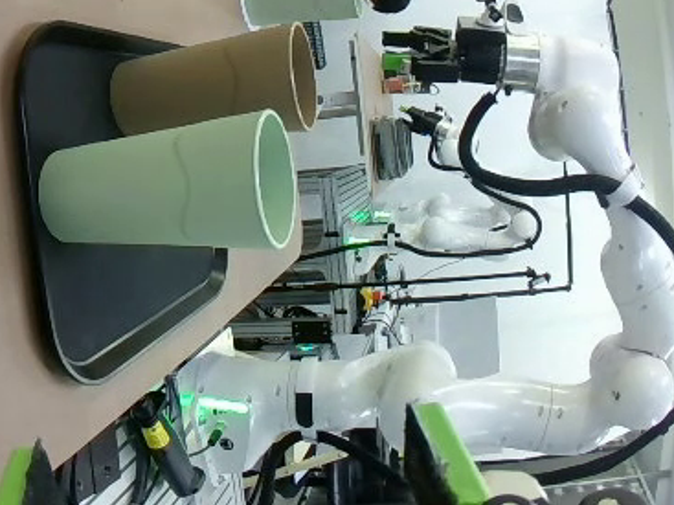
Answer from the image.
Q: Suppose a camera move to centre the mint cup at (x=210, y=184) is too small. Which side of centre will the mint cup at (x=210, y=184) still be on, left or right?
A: left
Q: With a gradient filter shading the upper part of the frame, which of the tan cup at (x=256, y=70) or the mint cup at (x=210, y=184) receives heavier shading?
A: the tan cup
